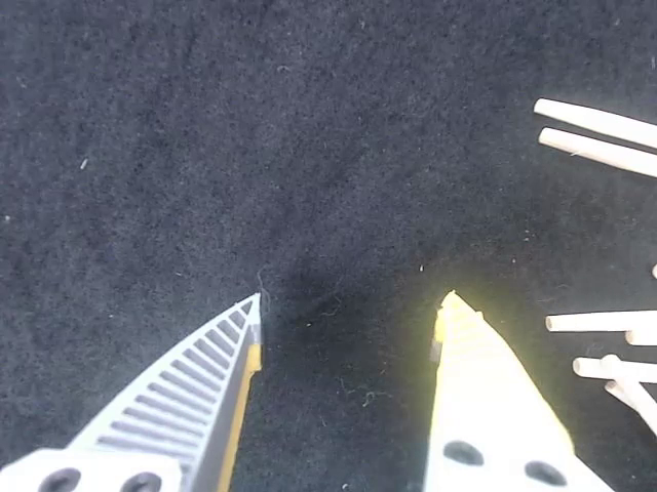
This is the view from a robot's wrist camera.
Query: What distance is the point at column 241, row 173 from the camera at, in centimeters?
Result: 12.9 cm
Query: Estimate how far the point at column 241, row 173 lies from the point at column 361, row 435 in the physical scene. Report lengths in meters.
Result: 0.083 m
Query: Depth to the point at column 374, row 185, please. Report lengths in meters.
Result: 0.131 m
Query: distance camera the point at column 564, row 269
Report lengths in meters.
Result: 0.134 m
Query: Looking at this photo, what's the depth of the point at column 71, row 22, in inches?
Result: 4.9 in
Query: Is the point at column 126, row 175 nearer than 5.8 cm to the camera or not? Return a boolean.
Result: False
